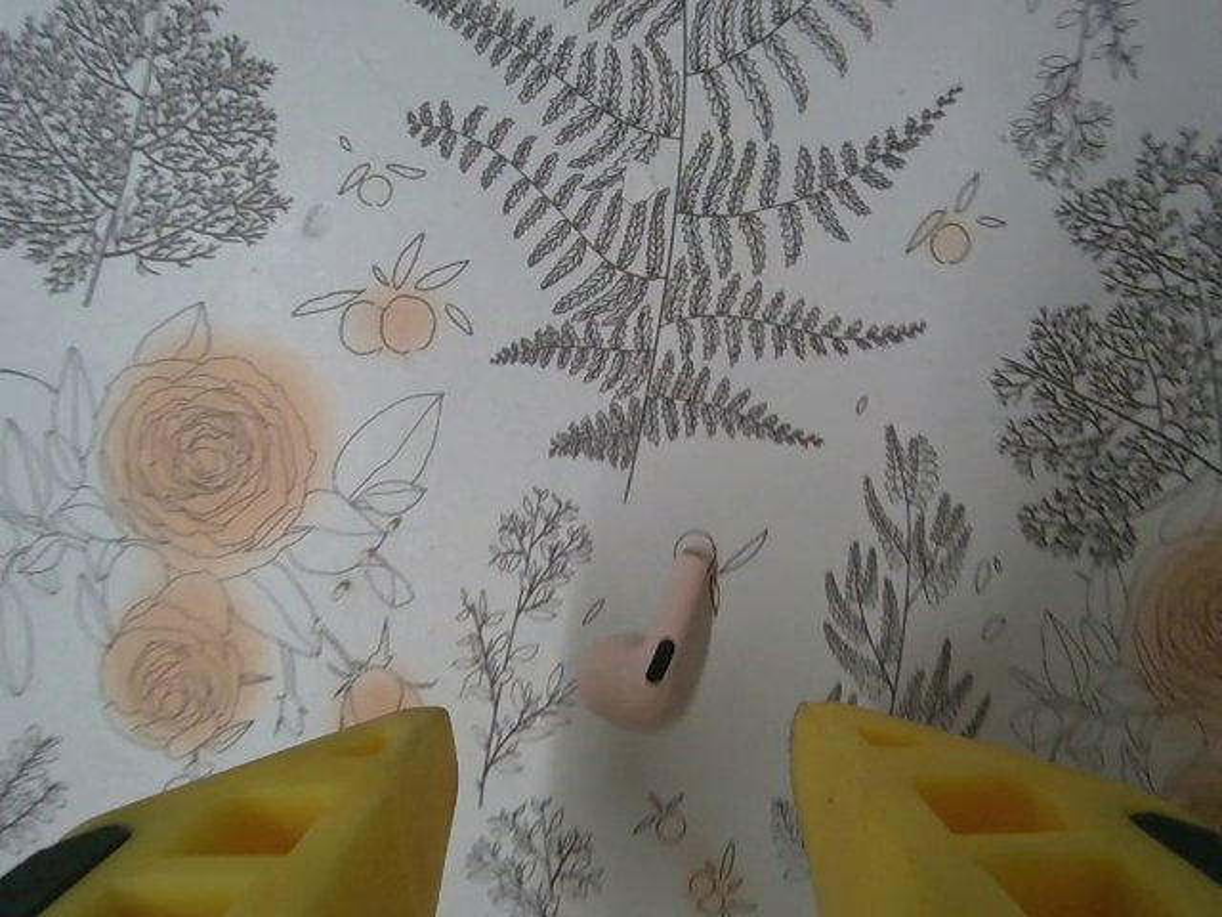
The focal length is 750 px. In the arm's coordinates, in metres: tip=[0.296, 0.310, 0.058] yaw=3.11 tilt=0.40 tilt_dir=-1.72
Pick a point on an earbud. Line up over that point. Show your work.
Earbud: pixel (638, 679)
Going straight down, the gripper lands at: (610, 641)
Offset right in the picture ≈ 0.005 m
Offset up in the picture ≈ -0.008 m
Picture right, in the arm's axes = (cos(yaw), sin(yaw)) = (cos(3.11), sin(3.11)) = (-1.000, 0.032)
Picture up, in the arm's axes = (-sin(yaw), cos(yaw)) = (-0.032, -1.000)
Move = offset right · picture right + offset up · picture up = 0.005 · (-1.000, 0.032) + (-0.008) · (-0.032, -1.000) = (-0.005, 0.008) m
New position = tip + move = (0.296, 0.310) + (-0.005, 0.008) = (0.291, 0.318) m
Length of the move = √((-0.005)² + 0.008²) = 0.009 m
Lined up already (within 0.02 m)? 0.009 < 0.02, so yes
